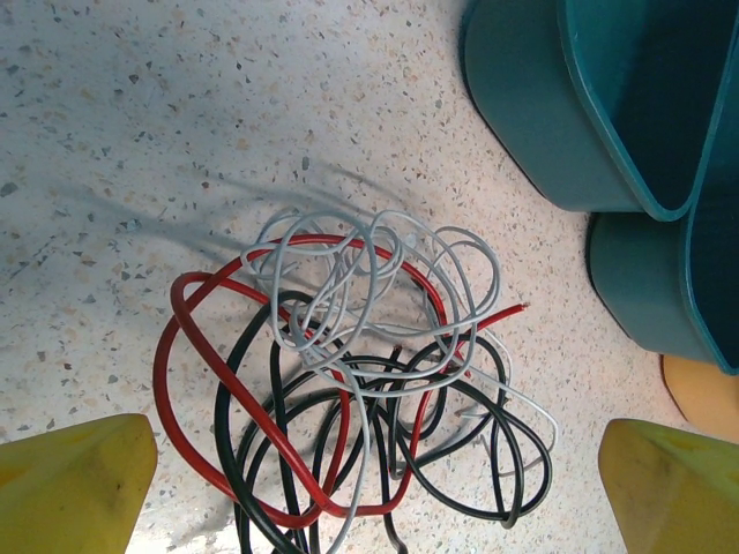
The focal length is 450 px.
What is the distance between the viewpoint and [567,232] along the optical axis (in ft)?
0.980

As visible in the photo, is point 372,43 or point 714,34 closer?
point 372,43

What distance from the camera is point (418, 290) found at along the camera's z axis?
217mm

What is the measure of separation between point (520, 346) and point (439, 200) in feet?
0.351

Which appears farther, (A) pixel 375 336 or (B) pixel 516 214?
(B) pixel 516 214

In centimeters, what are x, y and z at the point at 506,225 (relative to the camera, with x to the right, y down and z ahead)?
(7.8, -2.9, 25.7)

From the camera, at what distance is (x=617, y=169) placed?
209 mm

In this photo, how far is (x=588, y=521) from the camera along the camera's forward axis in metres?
0.323

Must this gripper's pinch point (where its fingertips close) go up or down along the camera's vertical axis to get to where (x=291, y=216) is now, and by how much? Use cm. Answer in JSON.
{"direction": "up", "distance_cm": 5.7}

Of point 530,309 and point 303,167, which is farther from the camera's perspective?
point 530,309

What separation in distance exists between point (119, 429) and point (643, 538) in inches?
3.81

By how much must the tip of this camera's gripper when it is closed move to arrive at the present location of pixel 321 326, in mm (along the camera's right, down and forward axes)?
(-18, -17, 61)

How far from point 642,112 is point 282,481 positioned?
32.1 centimetres

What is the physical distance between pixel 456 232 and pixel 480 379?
0.081 meters

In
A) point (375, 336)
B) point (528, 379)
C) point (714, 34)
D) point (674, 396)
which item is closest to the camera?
point (375, 336)

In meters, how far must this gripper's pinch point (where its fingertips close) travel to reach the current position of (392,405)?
0.098

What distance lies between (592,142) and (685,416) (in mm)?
357

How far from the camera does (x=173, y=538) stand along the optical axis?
150 mm

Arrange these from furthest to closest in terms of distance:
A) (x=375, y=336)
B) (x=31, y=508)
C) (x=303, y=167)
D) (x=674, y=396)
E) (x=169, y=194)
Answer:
(x=674, y=396), (x=375, y=336), (x=303, y=167), (x=169, y=194), (x=31, y=508)

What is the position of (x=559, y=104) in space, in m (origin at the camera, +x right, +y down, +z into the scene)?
(0.083, -0.075, 0.196)

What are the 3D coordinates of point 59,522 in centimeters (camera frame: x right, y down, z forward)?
(-4.7, 3.7, 6.8)

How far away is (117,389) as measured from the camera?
13.9 cm

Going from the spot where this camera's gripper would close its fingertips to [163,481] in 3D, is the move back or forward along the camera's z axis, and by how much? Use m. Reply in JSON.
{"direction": "forward", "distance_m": 0.055}

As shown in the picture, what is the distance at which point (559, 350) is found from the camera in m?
0.295

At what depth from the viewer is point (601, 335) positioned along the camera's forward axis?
1.080ft

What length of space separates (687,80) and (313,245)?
0.286 meters

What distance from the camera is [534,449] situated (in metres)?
0.279
